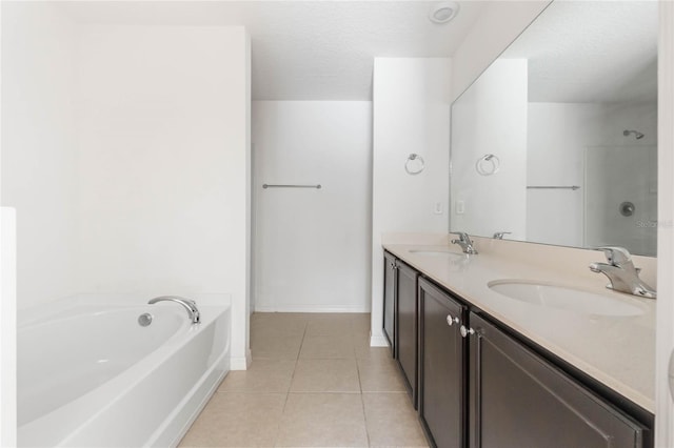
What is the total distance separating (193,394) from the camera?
148cm

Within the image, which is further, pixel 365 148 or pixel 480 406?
pixel 365 148

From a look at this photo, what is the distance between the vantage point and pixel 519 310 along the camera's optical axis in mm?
685

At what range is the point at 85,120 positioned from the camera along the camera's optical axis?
1.98 metres

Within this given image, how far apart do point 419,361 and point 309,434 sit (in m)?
0.63

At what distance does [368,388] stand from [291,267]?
1.72 m

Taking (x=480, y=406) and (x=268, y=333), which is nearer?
(x=480, y=406)

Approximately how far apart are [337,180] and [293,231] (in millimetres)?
763

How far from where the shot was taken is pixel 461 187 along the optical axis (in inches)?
86.6

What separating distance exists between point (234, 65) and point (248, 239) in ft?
3.96

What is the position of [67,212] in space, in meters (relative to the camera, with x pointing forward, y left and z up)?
(1.89, 1.75, 0.07)

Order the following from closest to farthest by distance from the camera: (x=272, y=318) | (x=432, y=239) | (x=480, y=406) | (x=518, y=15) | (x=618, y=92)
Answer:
(x=480, y=406) < (x=618, y=92) < (x=518, y=15) < (x=432, y=239) < (x=272, y=318)

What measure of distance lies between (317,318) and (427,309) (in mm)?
1985

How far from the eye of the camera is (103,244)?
6.54 ft

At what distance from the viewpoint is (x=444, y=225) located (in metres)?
2.39

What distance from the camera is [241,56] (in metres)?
2.00

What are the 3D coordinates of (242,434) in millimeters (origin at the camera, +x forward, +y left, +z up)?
(1385, 449, -1006)

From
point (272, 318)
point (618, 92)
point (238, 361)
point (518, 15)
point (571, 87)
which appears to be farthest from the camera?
point (272, 318)

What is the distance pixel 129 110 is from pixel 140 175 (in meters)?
0.44

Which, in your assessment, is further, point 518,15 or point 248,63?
point 248,63

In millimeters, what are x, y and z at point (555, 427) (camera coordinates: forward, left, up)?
(535, -403, -375)

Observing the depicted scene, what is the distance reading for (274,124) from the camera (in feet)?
10.6

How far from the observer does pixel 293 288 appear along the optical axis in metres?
3.24
